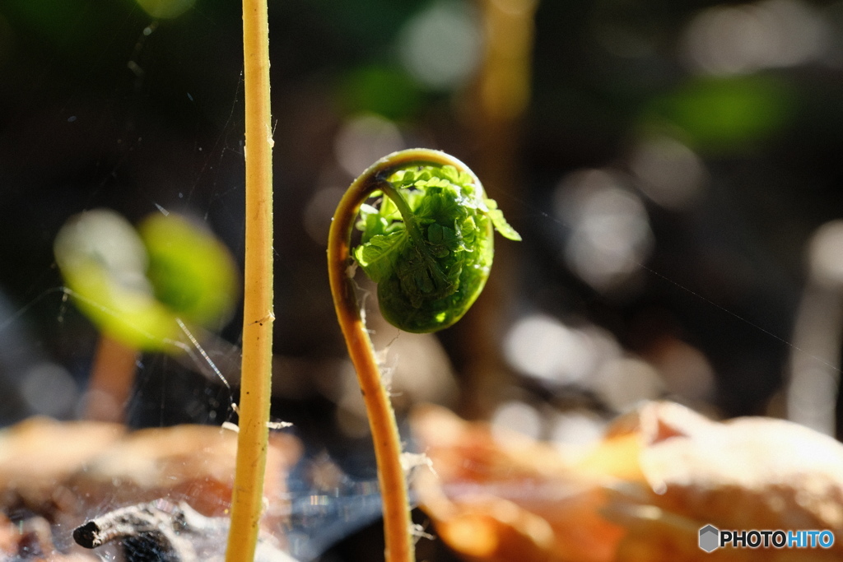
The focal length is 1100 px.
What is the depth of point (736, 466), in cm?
10.9
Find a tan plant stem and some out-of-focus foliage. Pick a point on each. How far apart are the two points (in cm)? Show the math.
Tan plant stem: pixel (110, 380), depth ≈ 15.1 cm
Out-of-focus foliage: pixel (144, 276), depth ≈ 16.8 cm
Offset in the image plane ≈ 1.4 cm
Depth offset = 16.8 - 15.1 = 1.7 cm
Straight-line distance = √(offset in the image plane² + depth offset²) = √(1.4² + 1.7²) = 2.2 cm
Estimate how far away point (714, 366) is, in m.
0.209
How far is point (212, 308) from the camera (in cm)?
16.9
